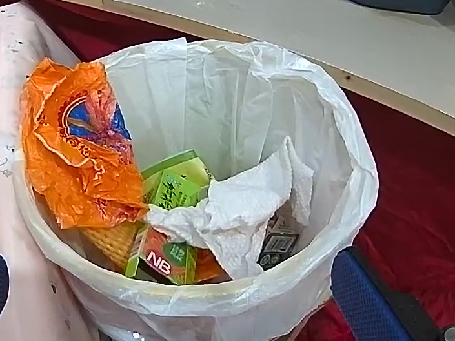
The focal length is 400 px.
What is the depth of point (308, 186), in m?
0.32
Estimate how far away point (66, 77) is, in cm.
29.3
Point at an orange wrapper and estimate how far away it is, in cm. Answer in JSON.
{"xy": [76, 144], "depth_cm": 26.6}
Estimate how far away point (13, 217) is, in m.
0.25
